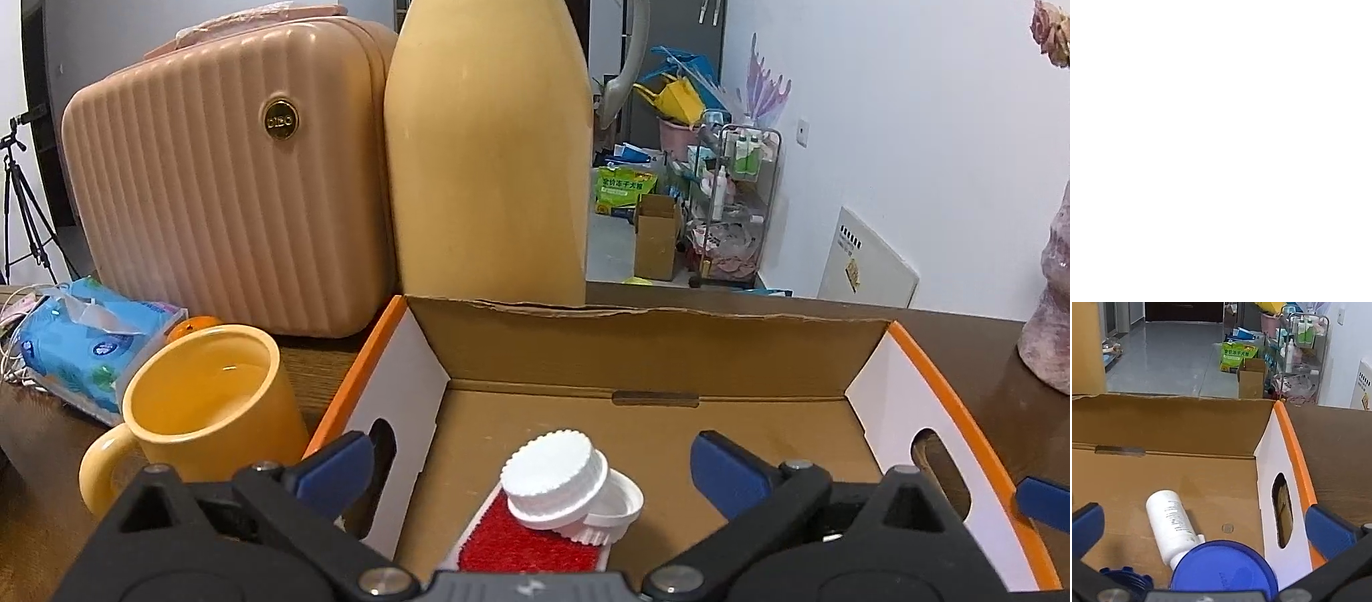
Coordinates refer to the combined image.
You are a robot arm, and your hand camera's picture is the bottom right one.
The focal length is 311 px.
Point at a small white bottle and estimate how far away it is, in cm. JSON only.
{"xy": [1172, 520], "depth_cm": 21.4}
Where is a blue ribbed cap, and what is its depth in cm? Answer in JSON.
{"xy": [1123, 575], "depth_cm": 17.8}
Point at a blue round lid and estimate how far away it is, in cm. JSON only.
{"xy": [1224, 568], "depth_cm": 17.1}
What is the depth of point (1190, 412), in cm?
30.4
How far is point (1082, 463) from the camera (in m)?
0.310
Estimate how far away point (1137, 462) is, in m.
0.316
